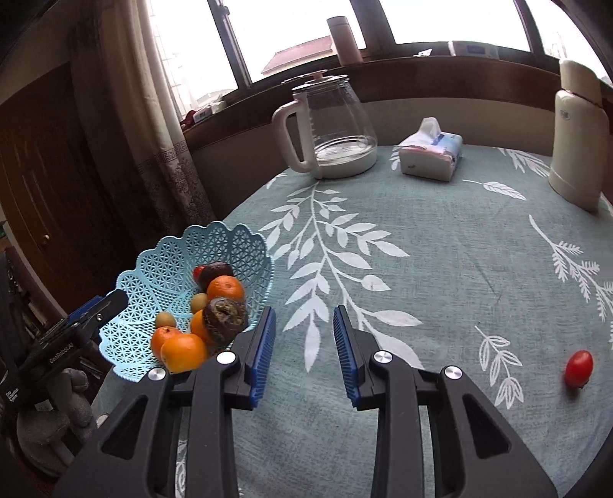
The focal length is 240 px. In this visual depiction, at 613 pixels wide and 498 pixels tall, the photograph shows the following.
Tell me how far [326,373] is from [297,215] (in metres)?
0.234

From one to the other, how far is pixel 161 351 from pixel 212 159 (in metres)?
0.912

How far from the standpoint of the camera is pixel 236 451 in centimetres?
12.4

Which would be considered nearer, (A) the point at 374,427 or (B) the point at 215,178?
(A) the point at 374,427

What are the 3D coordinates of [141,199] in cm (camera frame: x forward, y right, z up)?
(108.2, -91.8, 30.6)

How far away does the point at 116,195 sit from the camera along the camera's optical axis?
1.080m

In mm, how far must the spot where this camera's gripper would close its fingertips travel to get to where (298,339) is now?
77

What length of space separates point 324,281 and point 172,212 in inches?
40.69

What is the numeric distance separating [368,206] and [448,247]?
12.8 cm

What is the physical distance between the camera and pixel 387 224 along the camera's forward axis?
275 millimetres

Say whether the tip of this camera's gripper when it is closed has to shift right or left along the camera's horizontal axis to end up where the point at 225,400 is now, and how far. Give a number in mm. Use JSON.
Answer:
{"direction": "left", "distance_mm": 27}

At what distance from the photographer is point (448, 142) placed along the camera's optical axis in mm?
315

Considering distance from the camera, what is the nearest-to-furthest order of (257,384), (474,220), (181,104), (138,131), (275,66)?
1. (257,384)
2. (474,220)
3. (275,66)
4. (138,131)
5. (181,104)

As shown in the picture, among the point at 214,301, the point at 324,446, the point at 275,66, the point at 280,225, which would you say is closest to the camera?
the point at 324,446

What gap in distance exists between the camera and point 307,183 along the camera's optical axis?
438mm

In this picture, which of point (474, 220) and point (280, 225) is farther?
point (280, 225)

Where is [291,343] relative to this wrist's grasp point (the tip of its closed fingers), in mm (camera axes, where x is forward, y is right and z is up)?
(65, -12, -41)

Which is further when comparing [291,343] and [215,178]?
[215,178]

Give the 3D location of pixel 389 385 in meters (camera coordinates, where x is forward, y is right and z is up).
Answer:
(0.063, 0.027, -0.042)

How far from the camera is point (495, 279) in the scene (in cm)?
16.9

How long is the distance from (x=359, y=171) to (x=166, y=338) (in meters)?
0.402

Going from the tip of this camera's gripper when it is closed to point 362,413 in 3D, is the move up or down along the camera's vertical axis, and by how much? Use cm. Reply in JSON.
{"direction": "down", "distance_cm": 7.3}

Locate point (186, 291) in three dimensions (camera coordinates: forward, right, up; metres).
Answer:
(0.278, -0.153, -0.050)

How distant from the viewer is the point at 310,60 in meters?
0.617

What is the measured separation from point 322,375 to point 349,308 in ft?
0.218

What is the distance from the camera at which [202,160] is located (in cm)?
92.1

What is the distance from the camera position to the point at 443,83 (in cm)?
39.5
